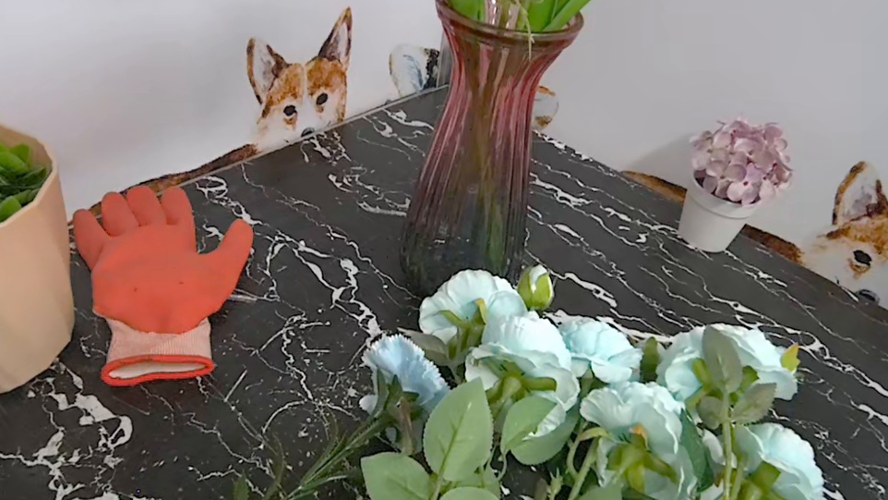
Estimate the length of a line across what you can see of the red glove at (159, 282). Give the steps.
Real size ≈ 10.7 cm
Opposite edges: (93, 296), (243, 266)
Size in the image = √((243 - 93)² + (296 - 266)²) = 153 px
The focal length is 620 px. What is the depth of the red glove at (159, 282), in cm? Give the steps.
Depth = focal length · real size / size in the image = 620 · 10.7 / 153 = 43.4 cm
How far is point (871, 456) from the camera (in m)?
0.45
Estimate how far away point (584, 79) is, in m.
0.76
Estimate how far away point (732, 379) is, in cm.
37.7
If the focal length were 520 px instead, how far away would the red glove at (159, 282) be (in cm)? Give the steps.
Depth = focal length · real size / size in the image = 520 · 10.7 / 153 = 36.4 cm
